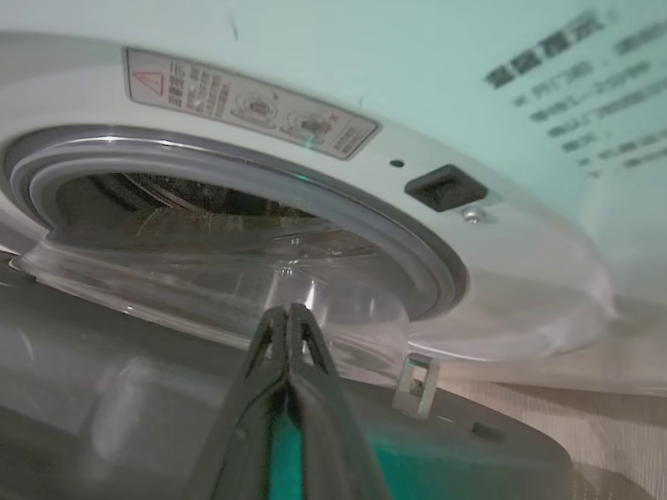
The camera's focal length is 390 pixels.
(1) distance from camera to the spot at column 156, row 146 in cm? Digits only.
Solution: 15.0
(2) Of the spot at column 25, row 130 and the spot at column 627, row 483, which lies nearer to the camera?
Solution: spot at column 25, row 130
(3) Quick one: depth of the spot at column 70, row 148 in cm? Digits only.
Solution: 15.9
